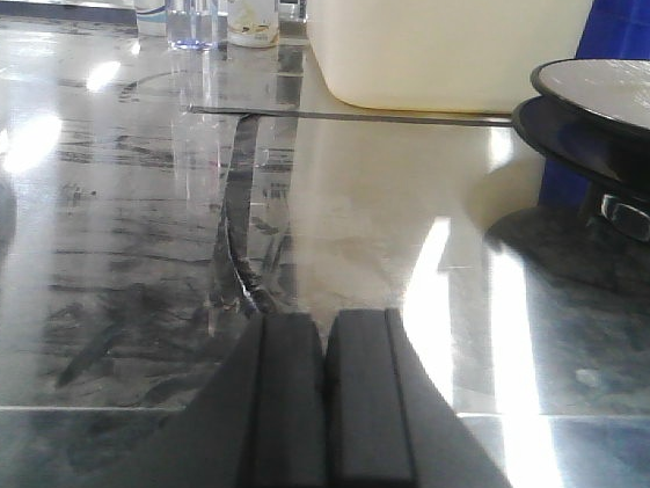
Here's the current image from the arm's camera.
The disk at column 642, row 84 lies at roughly 404 millimeters from the camera.
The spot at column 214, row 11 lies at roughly 661 millimeters from the camera.
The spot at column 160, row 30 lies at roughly 697 millimeters from the camera.
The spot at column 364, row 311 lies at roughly 103 millimeters from the camera.
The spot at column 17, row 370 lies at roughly 209 millimeters from the camera.
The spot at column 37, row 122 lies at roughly 422 millimeters from the camera.
